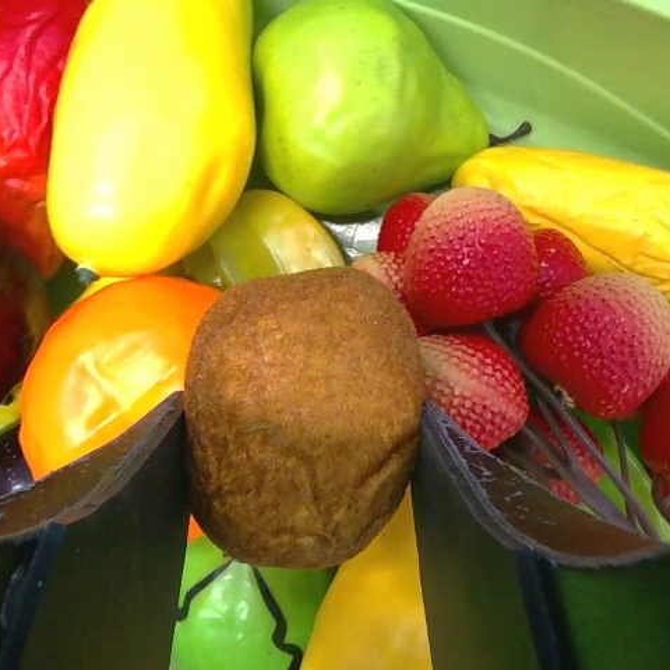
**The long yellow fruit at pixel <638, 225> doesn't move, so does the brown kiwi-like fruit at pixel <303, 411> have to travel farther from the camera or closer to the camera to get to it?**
farther

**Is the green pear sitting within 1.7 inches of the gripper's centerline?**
yep

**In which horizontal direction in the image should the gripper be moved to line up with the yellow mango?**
left

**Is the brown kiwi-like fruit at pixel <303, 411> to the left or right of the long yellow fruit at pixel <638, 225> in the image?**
left

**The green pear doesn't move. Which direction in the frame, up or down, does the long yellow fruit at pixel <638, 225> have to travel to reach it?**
up

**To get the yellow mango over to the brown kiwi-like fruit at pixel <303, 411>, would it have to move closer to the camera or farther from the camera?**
closer

